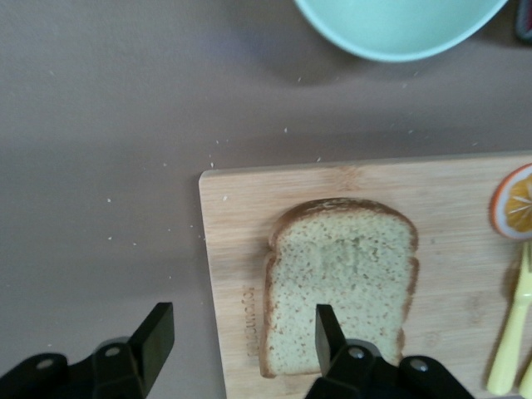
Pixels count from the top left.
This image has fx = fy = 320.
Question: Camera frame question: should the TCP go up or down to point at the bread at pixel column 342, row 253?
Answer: up

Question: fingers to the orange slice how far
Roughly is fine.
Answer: 8 inches

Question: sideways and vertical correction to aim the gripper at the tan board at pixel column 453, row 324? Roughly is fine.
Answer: right: 7 inches / down: 2 inches

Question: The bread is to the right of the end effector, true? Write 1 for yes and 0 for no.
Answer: 1

